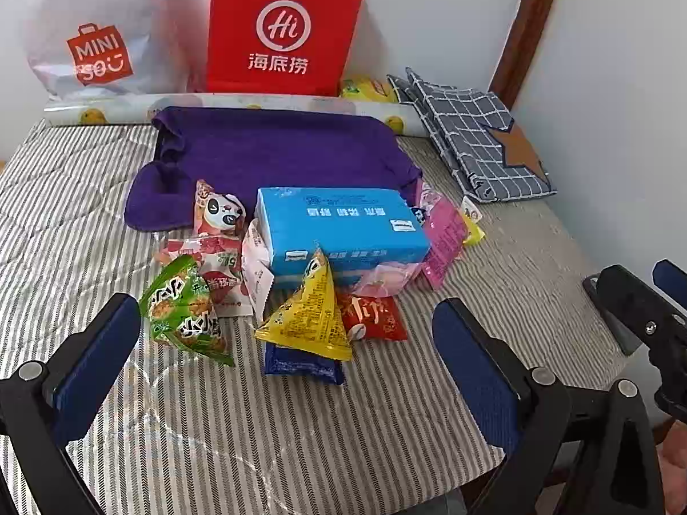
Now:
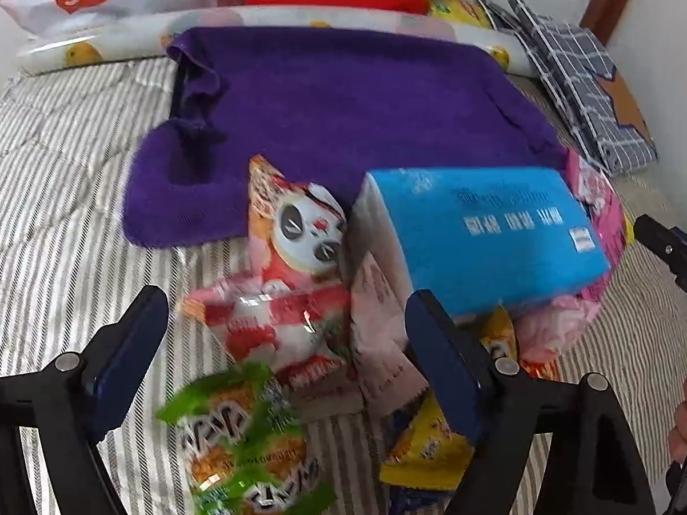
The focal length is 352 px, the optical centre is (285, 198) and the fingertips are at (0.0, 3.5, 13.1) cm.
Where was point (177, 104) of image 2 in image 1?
[157, 155]
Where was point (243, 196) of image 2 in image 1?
[192, 200]
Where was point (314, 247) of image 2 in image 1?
[223, 217]
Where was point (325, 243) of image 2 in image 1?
[229, 215]
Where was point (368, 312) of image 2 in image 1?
[248, 248]
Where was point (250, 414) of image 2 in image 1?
[184, 282]
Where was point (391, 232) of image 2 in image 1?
[264, 213]
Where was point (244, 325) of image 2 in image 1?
[186, 252]
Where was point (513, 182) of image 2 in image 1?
[351, 194]
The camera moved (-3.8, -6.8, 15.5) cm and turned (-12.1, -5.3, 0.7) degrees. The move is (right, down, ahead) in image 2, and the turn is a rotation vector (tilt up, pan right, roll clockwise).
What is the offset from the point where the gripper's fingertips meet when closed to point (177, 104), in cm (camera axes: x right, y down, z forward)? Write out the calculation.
In image 1: (157, 155)
Lens distortion: too large to triangulate
Depth ≈ 24.0 cm
Right of the camera ≈ -7.8 cm
Down from the camera ≈ -6.7 cm
From the fingertips = (right, down, depth) - fingertips = (-7.8, -6.7, 24.0) - (0.0, 3.5, 13.1) = (-7.8, -10.2, 10.9) cm
Would the fingertips close on that exact spot? no
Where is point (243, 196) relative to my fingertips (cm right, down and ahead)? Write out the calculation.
In image 1: (192, 200)
Lens distortion: small
With the camera's turn undone = (192, 200) rotated by (12.1, 5.3, -0.7) degrees = (224, 126)
Parallax in y = 126 - 196 = -70 px
Pixels from centre = 126 - 198 = -72 px
Depth = (focal length · move down - pixels from centre · move ahead) / parallax = (352 · (-6.8) - (-72) · 15.5) / (-70) = (-2393.6 - (-1116)) / (-70) = -1277.6 / (-70) = 18.3 cm
Right of the camera = (x - centre x) · depth / focal length = (243 - 285) · 18.3 / 352 = -2.2 cm
Down from the camera = (y - centre y) · depth / focal length = (196 - 198) · 18.3 / 352 = -0.1 cm
From the fingertips = (right, down, depth) - fingertips = (-2.2, -0.1, 18.3) - (0.0, 3.5, 13.1) = (-2.2, -3.6, 5.2) cm
Would the fingertips close on that exact spot? no
